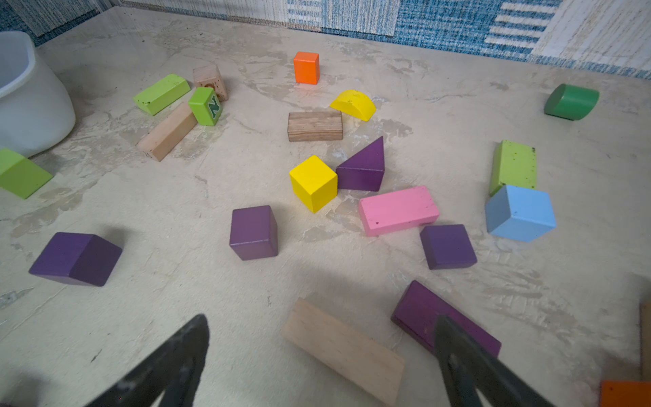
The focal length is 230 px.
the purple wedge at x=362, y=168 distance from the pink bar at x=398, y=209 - 1.7 inches
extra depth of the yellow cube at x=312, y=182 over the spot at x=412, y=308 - 1.4 inches
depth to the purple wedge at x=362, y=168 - 7.7 inches
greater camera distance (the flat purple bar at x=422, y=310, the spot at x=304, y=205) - the spot at x=304, y=205
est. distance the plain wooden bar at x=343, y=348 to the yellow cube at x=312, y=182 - 4.4 inches
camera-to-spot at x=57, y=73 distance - 13.6 inches
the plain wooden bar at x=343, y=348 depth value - 5.6 inches
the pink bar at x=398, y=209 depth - 7.5 inches
